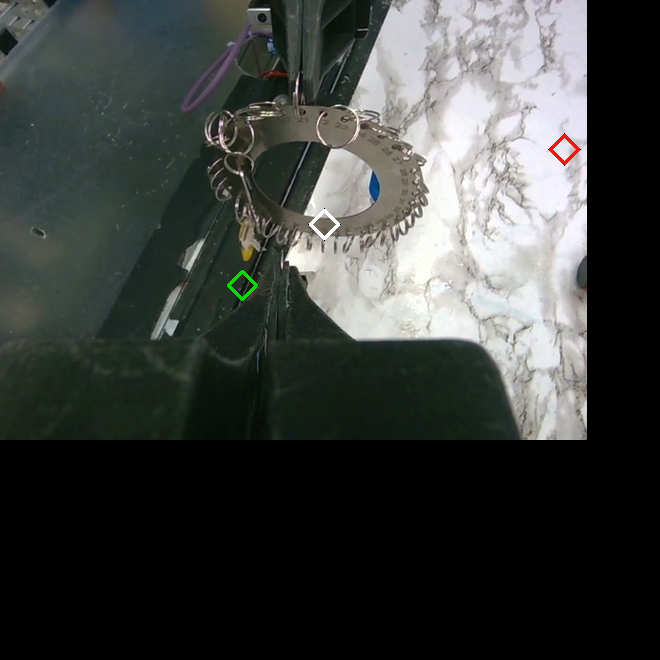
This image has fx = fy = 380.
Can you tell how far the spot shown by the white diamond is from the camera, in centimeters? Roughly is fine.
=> 27cm.
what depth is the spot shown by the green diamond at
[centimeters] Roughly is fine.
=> 39cm.
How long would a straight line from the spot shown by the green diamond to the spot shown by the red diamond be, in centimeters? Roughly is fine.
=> 40cm.
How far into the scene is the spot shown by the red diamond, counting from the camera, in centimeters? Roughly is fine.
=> 43cm.
